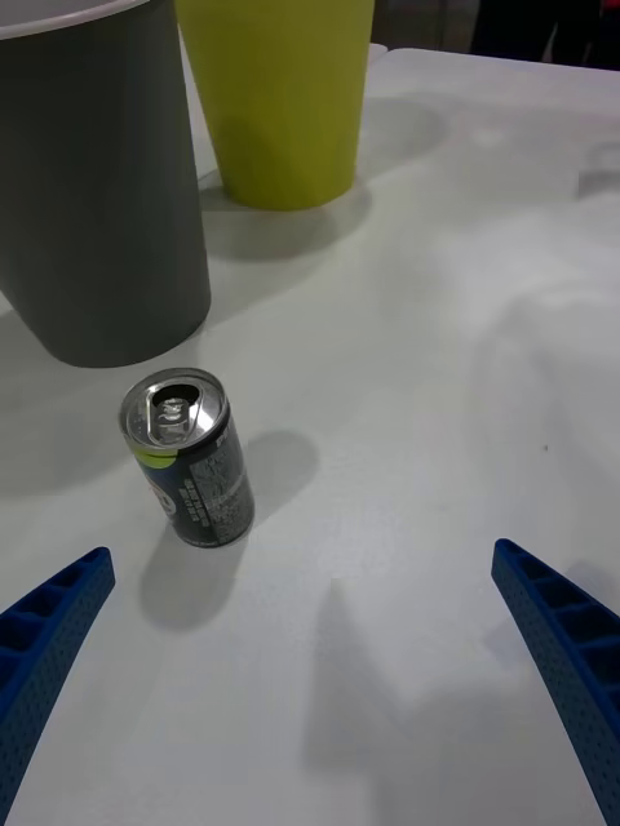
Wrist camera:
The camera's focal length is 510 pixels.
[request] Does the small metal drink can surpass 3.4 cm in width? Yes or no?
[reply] yes
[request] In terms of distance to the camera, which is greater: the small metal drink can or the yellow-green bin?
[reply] the yellow-green bin
